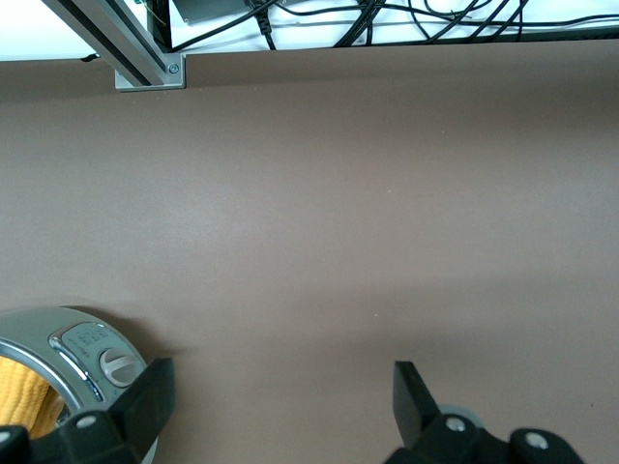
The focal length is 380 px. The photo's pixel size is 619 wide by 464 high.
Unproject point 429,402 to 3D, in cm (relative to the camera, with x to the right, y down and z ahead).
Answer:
(3.7, 5.3, 11.7)

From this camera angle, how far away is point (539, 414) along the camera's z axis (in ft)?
1.42

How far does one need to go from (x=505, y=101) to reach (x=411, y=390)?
441 mm

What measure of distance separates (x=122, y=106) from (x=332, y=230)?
292 millimetres

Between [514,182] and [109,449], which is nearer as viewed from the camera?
[109,449]

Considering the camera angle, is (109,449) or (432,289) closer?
(109,449)

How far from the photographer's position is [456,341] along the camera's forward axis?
0.44 metres

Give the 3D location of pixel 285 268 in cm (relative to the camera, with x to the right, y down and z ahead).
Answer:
(-3.1, 4.1, 44.0)

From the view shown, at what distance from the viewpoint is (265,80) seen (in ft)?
1.48

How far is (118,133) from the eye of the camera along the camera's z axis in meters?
0.45

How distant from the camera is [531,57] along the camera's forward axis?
45.5 cm

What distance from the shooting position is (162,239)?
0.44 metres

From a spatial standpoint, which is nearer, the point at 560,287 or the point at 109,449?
the point at 109,449

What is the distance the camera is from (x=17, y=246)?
17.23 inches

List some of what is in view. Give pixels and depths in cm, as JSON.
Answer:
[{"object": "aluminium frame post", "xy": [145, 67], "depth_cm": 39.2}]

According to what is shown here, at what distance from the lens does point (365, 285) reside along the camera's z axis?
1.443 ft

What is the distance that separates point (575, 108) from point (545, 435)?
19.15 inches

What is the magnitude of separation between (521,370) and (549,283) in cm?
10.8
